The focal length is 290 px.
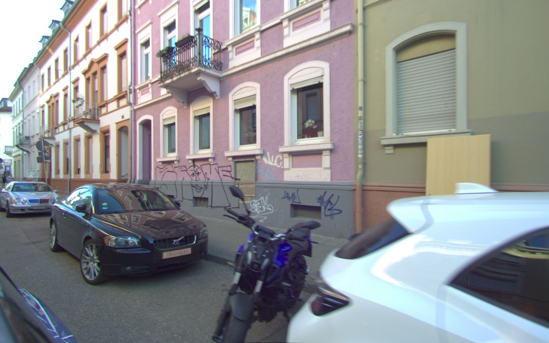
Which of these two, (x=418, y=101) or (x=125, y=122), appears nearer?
(x=418, y=101)

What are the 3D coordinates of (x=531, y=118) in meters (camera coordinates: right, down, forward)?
(3.73, -0.72, 4.09)

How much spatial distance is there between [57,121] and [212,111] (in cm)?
2090

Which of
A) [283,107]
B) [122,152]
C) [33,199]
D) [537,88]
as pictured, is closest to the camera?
[537,88]

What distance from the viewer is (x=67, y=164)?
2148cm

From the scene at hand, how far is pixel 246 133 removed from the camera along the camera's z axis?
8.31m

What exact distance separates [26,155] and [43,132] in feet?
43.6

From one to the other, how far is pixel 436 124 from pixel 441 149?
0.59 meters

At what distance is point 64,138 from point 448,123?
2457 cm

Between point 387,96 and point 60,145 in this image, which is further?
point 60,145

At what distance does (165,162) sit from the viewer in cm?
1106

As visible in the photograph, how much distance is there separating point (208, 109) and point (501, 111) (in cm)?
748

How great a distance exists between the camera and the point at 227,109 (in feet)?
28.1

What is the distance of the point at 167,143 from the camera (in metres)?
11.3

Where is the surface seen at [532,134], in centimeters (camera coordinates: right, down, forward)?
(378, -51, 412)

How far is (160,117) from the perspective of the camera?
36.8 feet

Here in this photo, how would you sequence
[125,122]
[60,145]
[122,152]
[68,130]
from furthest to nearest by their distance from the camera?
[60,145]
[68,130]
[122,152]
[125,122]

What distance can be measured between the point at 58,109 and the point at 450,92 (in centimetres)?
2728

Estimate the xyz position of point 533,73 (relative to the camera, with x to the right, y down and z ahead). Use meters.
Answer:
(3.76, -1.34, 4.08)

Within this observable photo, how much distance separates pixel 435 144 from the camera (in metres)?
4.75

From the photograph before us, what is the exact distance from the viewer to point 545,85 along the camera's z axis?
157 inches

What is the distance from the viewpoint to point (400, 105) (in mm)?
5410

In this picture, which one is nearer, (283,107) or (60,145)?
(283,107)
